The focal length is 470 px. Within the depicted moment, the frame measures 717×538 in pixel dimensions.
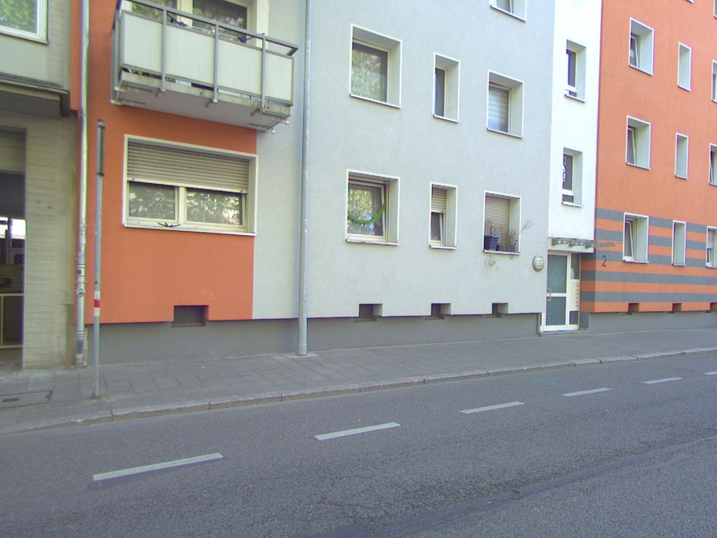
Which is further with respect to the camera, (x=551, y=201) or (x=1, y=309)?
(x=551, y=201)

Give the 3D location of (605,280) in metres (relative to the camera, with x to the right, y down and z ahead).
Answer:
(7.09, 0.32, 14.03)

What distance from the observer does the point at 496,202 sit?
12.0 m

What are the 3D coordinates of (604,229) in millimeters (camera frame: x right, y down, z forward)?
(6990, -1091, 13937)

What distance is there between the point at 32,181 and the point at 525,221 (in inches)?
410

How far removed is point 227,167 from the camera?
8.20 meters

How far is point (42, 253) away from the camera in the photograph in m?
6.56

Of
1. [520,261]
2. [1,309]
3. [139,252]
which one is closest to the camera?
[139,252]

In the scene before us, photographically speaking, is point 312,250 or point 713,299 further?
point 713,299

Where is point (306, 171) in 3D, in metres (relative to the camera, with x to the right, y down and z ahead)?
(-0.98, -1.73, 8.73)

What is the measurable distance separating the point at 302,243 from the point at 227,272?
1.42 meters

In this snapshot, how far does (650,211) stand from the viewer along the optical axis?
15.3 meters

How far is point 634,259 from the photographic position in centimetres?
1479

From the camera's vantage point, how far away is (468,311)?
37.1 ft

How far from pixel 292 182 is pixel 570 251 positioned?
9.21 metres

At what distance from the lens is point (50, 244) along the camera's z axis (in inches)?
261

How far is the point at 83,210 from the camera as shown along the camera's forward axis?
6692 millimetres

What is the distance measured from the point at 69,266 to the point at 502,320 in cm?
952

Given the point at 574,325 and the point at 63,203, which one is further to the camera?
the point at 574,325

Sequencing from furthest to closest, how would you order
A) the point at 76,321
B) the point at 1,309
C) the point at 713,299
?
the point at 713,299, the point at 1,309, the point at 76,321

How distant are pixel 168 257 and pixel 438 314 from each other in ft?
20.1

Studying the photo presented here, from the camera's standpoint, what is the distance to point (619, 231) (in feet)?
47.1

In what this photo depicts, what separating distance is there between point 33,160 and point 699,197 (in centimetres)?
1949
